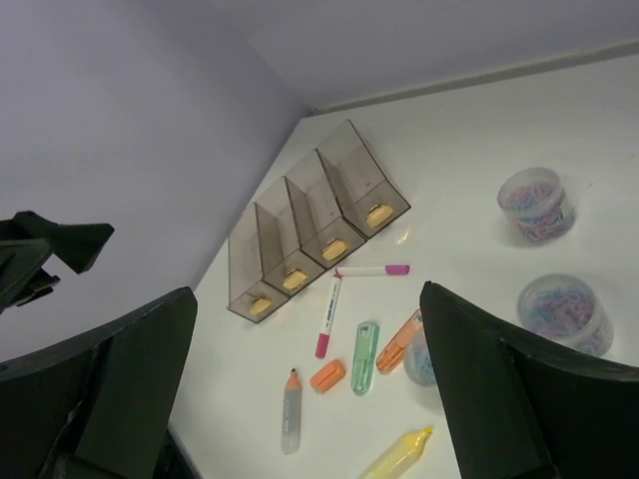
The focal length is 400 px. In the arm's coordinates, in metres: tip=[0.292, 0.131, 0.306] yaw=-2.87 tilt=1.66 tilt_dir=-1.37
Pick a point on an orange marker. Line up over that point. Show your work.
Orange marker: pixel (292, 413)
Spot straight below the gripper: (544, 470)
Offset right in the image ≈ -0.260 m
Offset up in the image ≈ 0.112 m
Image right, in the arm's axes = (cos(yaw), sin(yaw)) = (cos(-2.87), sin(-2.87)) = (-0.963, -0.268)
Image up, in the arm's axes = (-sin(yaw), cos(yaw)) = (0.268, -0.963)
Move = offset right · image right + offset up · image up = -0.260 · (-0.963, -0.268) + 0.112 · (0.268, -0.963) = (0.280, -0.038) m
Target = tip + move = (0.292, 0.131) + (0.280, -0.038) = (0.572, 0.093) m
Distance to move = √(0.280² + (-0.038)²) = 0.283 m
Lined up before the move (within 0.02 m)? 0.283 ≥ 0.02, so no
